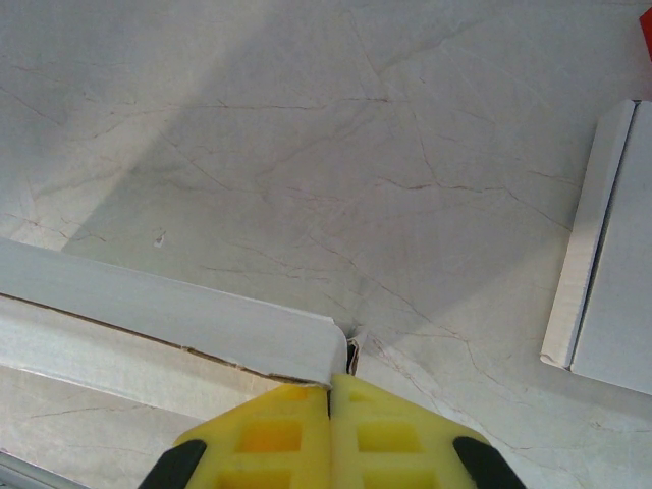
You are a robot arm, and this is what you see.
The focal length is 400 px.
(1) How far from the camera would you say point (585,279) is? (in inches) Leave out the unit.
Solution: 7.2
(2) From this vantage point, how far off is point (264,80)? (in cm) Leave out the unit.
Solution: 24.0
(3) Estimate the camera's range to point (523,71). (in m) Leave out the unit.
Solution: 0.219
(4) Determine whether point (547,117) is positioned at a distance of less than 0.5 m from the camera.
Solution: Yes.
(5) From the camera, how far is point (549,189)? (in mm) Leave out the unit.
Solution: 215
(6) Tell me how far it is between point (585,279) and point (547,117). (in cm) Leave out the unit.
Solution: 9.2
